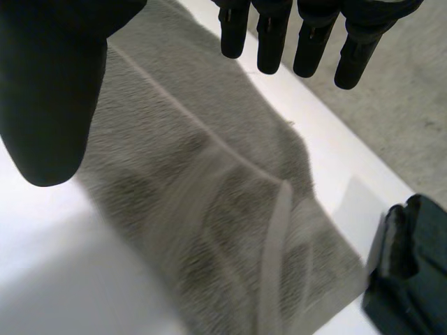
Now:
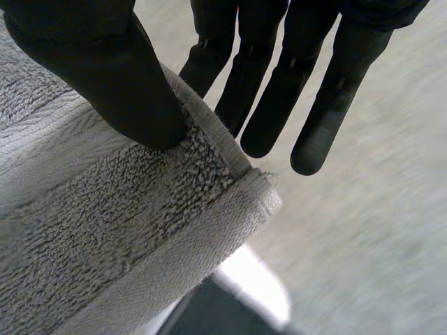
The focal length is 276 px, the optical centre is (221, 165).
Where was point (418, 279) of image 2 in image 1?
out of view
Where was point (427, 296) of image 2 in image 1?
out of view
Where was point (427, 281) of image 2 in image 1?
out of view
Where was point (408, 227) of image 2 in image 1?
out of view
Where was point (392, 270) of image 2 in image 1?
out of view
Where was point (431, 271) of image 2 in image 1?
out of view
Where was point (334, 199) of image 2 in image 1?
out of view
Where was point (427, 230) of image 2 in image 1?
out of view
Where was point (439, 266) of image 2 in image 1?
out of view
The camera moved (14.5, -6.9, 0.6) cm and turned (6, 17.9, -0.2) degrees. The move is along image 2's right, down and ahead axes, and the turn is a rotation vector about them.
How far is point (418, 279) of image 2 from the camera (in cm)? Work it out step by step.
Match in image 1: out of view, so can't triangulate
Estimated depth ≈ 40.1 cm
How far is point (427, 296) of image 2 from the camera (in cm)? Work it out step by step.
Match in image 1: out of view, so can't triangulate
Estimated depth ≈ 39.5 cm
